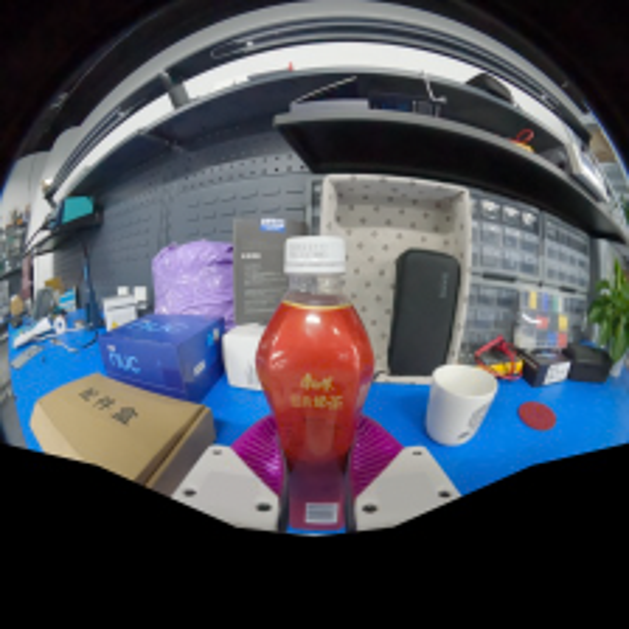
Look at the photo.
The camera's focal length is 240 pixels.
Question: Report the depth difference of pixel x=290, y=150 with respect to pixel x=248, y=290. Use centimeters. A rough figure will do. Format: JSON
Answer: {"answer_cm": 15}

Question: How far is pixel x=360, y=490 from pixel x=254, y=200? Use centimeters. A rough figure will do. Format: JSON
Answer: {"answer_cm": 72}

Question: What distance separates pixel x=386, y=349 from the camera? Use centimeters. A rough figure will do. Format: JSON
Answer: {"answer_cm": 48}

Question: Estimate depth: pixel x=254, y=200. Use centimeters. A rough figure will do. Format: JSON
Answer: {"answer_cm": 64}

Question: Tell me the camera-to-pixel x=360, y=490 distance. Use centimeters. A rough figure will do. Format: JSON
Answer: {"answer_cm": 7}

